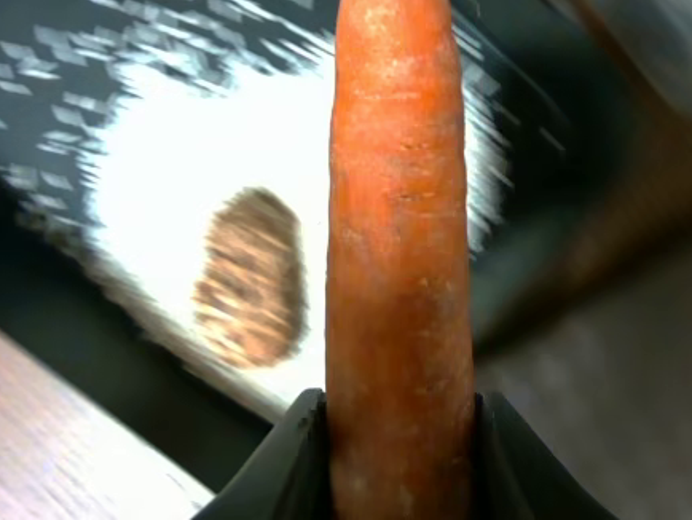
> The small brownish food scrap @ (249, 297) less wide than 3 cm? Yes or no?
no
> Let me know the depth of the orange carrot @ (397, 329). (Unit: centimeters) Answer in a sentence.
The camera is separated from the orange carrot @ (397, 329) by 7.7 cm.
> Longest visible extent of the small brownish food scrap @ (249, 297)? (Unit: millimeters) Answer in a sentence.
In the real world, the longest dimension of the small brownish food scrap @ (249, 297) is about 67 mm.
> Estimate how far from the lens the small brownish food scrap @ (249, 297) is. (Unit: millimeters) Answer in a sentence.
The small brownish food scrap @ (249, 297) sits 199 mm from the camera.
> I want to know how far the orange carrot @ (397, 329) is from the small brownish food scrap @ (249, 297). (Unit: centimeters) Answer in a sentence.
Between the orange carrot @ (397, 329) and the small brownish food scrap @ (249, 297), the distance is 13.6 cm.
